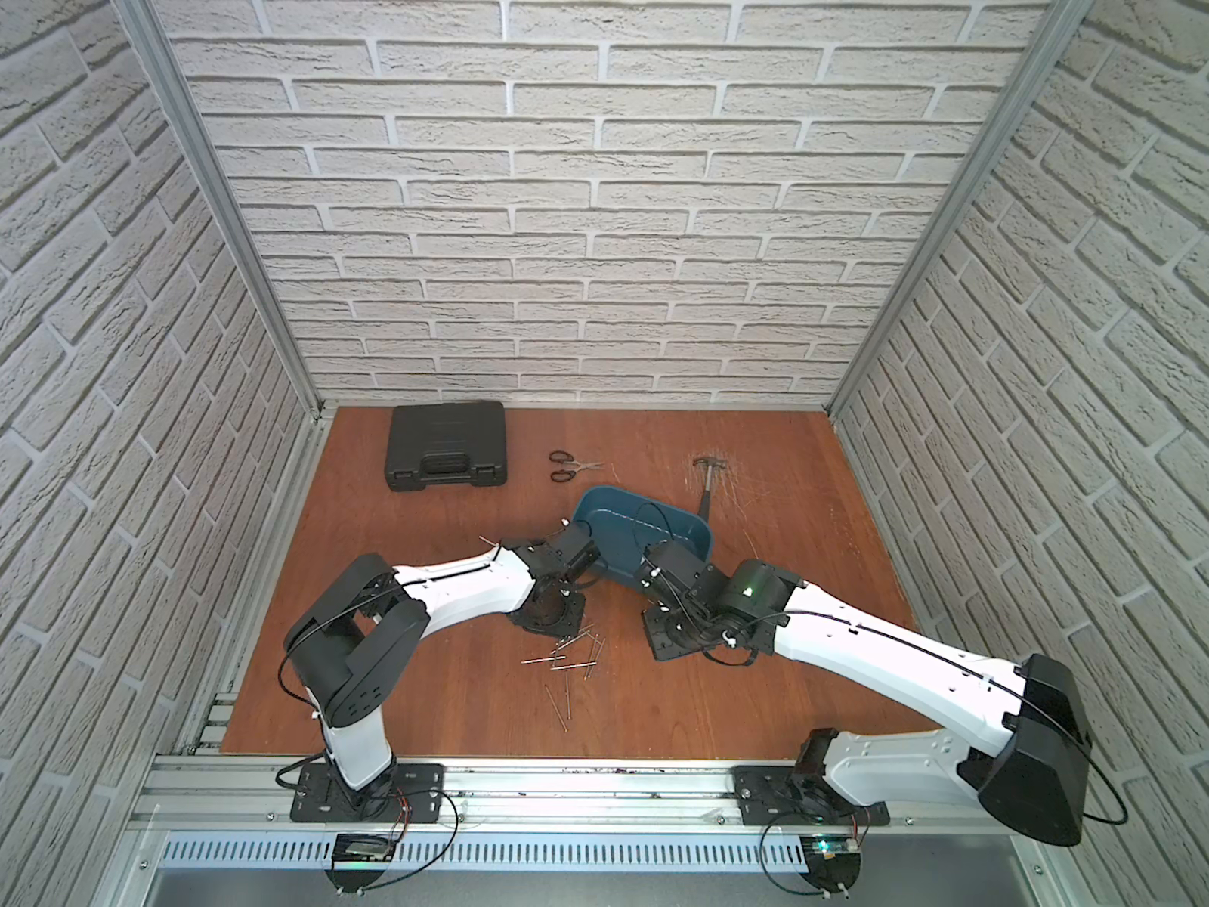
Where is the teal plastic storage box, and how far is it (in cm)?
(625, 525), 104.1 cm
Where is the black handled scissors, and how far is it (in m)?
(561, 475), 1.111 m
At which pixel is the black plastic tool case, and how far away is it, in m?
(431, 443), 1.105 m
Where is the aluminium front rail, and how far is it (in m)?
(551, 800), 0.768 m
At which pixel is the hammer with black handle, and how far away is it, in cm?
(711, 464), 112.2 cm
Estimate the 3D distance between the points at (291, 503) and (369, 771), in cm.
62.3
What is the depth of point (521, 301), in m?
1.07
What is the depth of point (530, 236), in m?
0.96
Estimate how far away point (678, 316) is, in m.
1.09
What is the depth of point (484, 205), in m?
0.92
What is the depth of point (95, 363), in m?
0.66
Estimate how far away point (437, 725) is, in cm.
81.8
